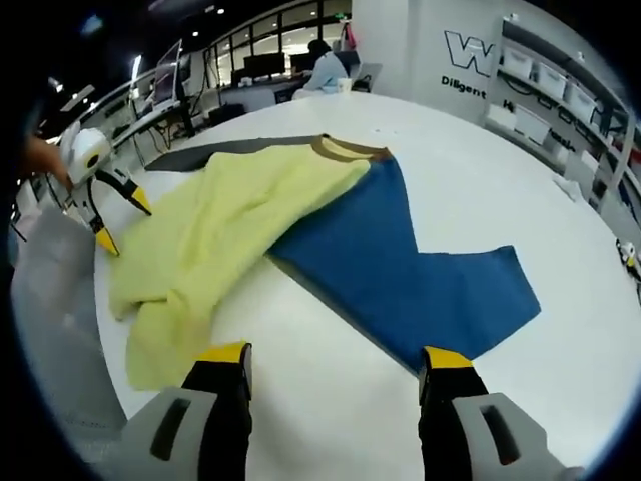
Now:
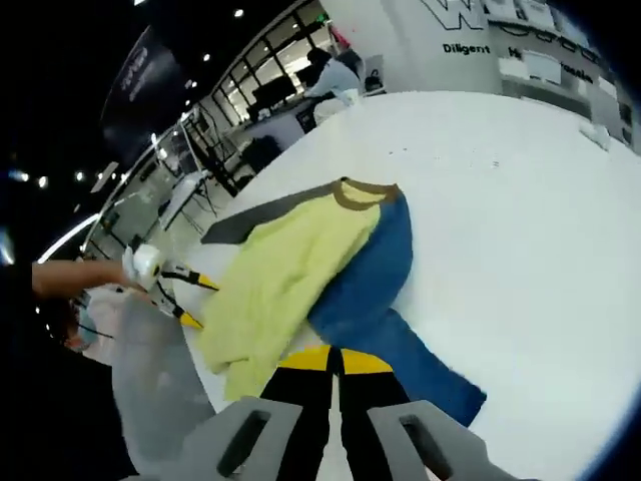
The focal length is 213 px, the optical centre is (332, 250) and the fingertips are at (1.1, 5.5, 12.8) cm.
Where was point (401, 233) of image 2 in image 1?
[391, 189]
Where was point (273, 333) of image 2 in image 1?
[214, 267]
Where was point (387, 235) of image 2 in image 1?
[373, 188]
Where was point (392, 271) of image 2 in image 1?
[379, 220]
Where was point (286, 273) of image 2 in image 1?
[245, 202]
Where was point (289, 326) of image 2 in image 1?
[239, 260]
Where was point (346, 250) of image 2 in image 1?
[325, 190]
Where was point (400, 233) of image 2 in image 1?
[390, 189]
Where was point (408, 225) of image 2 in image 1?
[401, 185]
